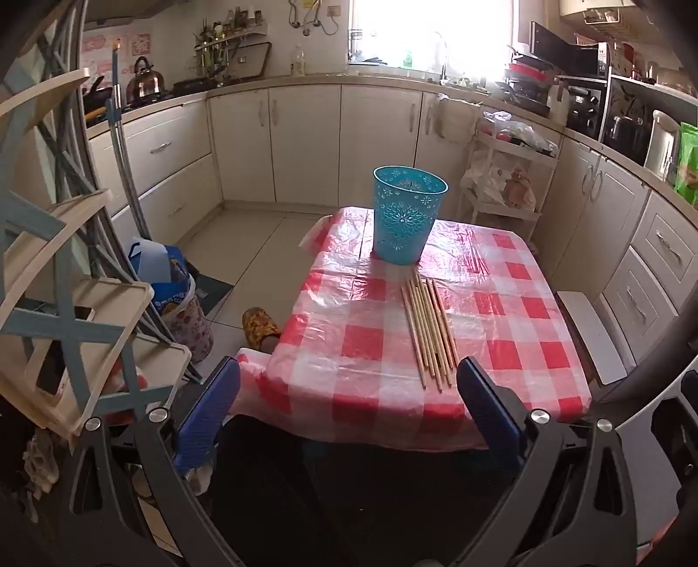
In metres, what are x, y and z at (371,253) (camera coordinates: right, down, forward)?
(0.048, -0.061, 0.532)

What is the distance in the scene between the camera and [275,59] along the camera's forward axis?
1249mm

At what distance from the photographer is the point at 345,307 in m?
0.42

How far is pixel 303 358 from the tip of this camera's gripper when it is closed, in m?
0.23

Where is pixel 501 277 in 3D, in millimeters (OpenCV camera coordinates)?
(322, -13, 495)

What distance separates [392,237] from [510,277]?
0.901ft

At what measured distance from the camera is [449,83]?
1022 mm

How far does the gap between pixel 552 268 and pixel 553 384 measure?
1.02m

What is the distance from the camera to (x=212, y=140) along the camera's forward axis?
1240 millimetres

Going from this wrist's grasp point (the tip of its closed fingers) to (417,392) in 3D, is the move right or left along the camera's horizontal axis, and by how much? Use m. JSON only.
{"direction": "right", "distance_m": 0.088}

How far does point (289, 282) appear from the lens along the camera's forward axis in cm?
109.2

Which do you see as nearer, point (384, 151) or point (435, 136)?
point (435, 136)

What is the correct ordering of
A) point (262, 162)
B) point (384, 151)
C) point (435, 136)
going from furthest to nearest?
1. point (262, 162)
2. point (384, 151)
3. point (435, 136)

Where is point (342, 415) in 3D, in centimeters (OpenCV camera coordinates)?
(-0.5, 16.5, 30.7)

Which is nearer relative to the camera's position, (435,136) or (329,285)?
(329,285)

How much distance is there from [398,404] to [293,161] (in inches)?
51.60

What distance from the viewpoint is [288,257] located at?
47.73 inches

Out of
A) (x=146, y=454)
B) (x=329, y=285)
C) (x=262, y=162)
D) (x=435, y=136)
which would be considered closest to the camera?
(x=146, y=454)

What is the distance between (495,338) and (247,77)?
190.6 cm

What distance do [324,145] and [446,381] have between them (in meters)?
1.23

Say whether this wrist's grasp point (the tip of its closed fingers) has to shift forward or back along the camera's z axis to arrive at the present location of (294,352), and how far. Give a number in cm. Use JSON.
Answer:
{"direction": "forward", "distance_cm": 21.3}

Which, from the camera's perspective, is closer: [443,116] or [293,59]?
[443,116]

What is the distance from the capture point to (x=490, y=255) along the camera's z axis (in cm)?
55.0

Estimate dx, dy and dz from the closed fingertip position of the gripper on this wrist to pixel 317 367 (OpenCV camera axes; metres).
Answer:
(-0.037, 0.072, 0.200)

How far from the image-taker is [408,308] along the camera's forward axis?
423 mm

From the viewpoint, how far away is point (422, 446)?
32.8 centimetres

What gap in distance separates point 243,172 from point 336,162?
1.806 feet
